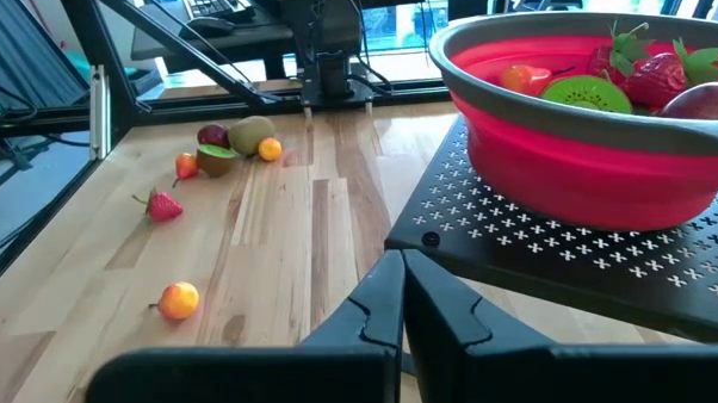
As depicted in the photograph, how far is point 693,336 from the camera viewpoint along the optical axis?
0.539 feet

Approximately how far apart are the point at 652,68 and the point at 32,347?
506 millimetres

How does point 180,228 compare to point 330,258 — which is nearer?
point 330,258

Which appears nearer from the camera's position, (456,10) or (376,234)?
(376,234)

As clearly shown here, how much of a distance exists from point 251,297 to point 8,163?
2.91 meters

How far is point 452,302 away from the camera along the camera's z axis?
0.07m

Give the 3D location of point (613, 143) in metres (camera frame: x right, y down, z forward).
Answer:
(0.099, -0.022, 0.146)

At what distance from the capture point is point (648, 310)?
16.8cm

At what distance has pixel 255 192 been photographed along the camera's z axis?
496 millimetres

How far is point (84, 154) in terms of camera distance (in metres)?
0.64

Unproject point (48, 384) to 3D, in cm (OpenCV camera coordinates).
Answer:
(-23.8, 14.0, 30.3)

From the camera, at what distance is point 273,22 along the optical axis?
947 mm

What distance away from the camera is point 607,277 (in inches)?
7.19

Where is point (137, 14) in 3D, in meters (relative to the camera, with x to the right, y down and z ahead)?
(-0.331, -0.280, 0.579)

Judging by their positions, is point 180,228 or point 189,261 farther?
point 180,228

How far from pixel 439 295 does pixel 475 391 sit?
0.02 metres

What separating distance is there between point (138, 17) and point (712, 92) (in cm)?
68.1

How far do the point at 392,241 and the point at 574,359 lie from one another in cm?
18.0

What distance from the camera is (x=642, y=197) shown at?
0.17 m

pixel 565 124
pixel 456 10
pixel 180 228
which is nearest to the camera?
pixel 565 124

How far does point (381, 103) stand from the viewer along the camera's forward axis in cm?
69.6

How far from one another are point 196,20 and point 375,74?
1.525 feet

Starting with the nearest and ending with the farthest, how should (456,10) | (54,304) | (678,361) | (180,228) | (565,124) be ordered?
(678,361) < (565,124) < (54,304) < (180,228) < (456,10)
